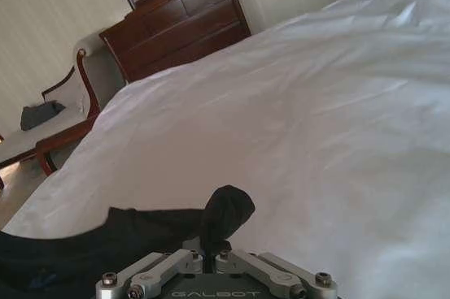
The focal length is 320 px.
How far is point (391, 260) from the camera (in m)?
0.273
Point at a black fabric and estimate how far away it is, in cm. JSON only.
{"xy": [34, 115], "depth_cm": 333.9}
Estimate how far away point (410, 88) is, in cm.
43.4
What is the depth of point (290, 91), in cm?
61.7
